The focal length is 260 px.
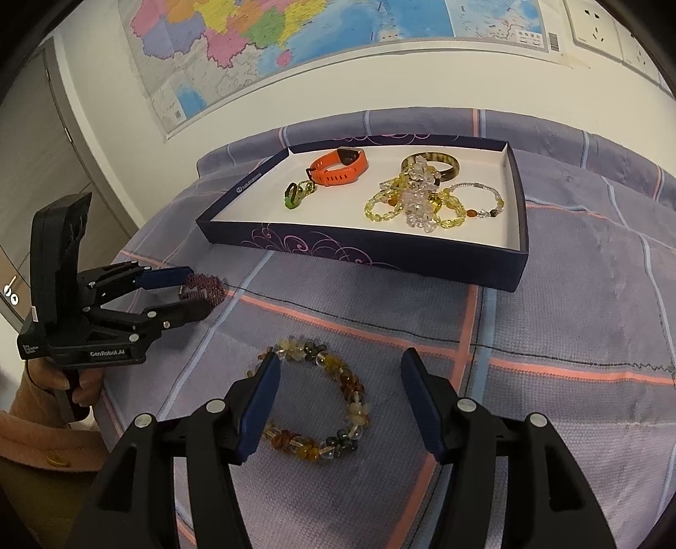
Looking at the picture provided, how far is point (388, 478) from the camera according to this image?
0.088 metres

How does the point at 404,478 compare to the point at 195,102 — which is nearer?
the point at 404,478

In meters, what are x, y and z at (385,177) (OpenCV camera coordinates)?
(0.047, -0.119, 0.246)

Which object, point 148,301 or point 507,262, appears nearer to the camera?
point 507,262

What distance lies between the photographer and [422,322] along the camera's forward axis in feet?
0.442

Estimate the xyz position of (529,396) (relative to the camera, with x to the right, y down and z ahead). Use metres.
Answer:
(0.088, 0.049, 0.089)

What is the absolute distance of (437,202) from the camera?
19.0 centimetres

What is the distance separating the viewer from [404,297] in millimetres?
149

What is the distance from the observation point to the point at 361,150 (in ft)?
0.842

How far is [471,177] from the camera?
0.693 ft

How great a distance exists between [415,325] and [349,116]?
363mm

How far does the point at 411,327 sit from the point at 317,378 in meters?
0.057

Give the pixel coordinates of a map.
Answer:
(296, 51)

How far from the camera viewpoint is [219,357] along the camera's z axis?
156mm

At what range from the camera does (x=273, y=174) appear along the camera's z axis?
1.049ft

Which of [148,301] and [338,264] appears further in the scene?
[148,301]

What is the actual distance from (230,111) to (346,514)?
637mm

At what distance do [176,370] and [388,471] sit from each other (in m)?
0.157
